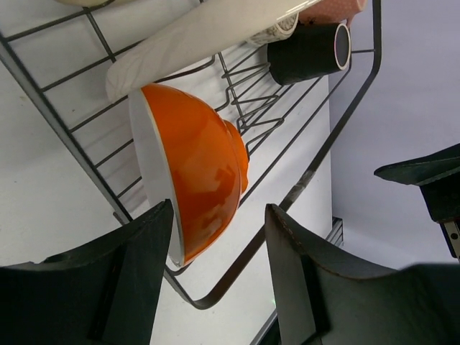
- When listing objects in order starting from the image's right edge, does the dark cup come before or after the gripper?
- before
- Which vertical edge of the frame is the closest one to the dark cup, left or right?
- right
